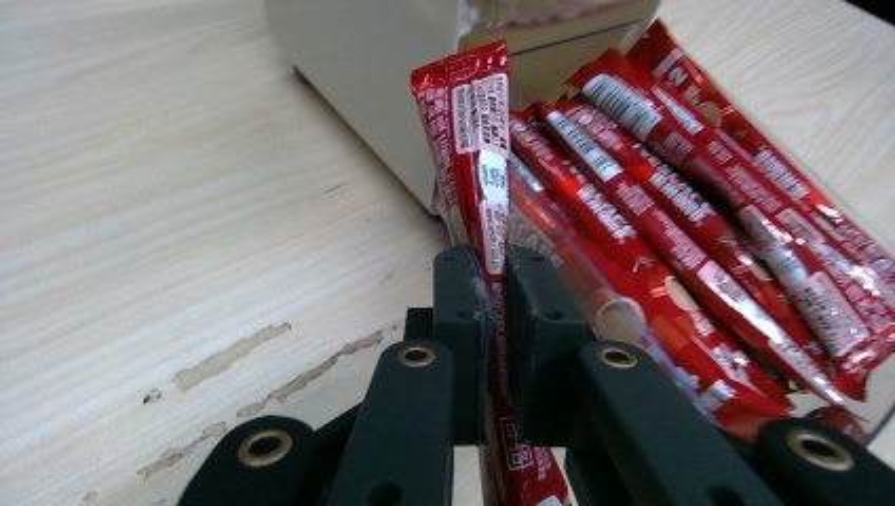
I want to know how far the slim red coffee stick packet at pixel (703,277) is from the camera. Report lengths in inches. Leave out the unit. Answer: 6
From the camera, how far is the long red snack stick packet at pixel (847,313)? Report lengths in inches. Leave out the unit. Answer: 6
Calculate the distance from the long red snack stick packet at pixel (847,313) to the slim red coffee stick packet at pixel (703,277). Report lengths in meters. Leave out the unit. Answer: 0.05
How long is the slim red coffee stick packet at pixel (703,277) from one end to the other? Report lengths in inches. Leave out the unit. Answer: 5
